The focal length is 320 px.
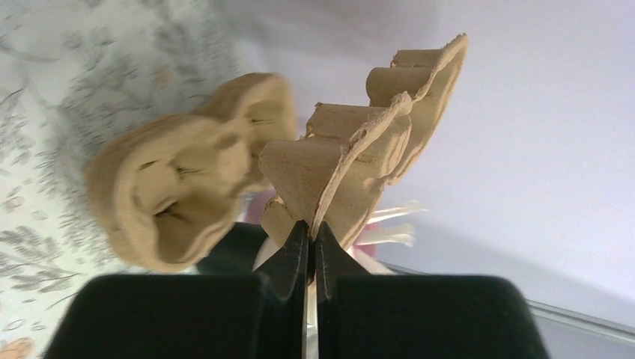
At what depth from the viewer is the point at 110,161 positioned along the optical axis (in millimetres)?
189

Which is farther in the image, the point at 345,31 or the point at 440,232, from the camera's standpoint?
the point at 440,232

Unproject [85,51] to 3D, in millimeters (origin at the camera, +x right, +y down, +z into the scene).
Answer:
(-161, -91, 220)

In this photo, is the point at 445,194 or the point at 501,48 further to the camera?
the point at 445,194

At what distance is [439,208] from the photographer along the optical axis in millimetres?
546

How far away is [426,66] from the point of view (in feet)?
0.650

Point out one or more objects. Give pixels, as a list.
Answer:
- brown cardboard cup carrier [359,158]

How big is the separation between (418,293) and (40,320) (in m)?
0.290

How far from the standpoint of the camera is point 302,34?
335mm

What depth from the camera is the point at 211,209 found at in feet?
0.911

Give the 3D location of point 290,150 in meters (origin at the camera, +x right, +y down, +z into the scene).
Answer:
(-0.013, -0.015, 0.146)

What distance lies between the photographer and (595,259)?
0.511 meters

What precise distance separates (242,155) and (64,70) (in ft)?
0.434

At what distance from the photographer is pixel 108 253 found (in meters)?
0.258

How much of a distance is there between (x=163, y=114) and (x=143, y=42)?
59mm

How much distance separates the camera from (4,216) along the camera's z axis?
0.638ft

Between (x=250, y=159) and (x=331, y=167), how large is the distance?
0.189 m

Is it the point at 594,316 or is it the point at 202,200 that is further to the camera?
the point at 594,316
